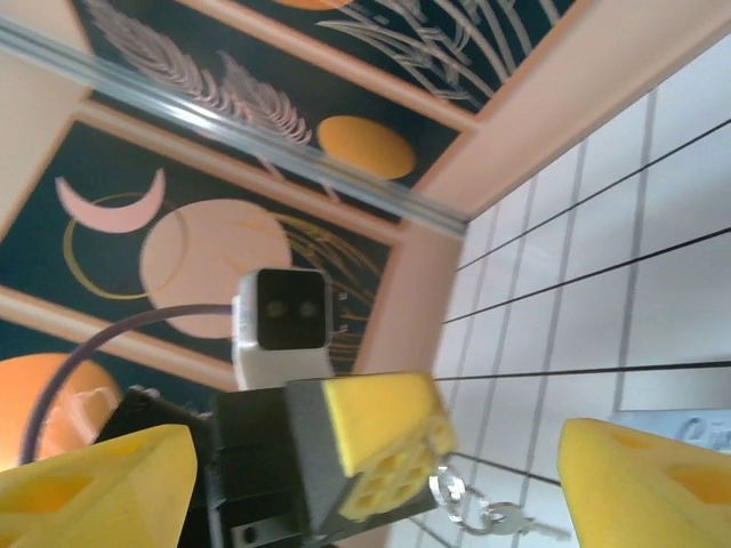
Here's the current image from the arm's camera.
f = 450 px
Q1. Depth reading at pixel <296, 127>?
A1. 79.1 centimeters

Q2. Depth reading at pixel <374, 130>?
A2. 73.7 centimeters

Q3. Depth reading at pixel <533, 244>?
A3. 57.9 centimeters

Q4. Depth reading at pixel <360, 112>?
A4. 70.5 centimeters

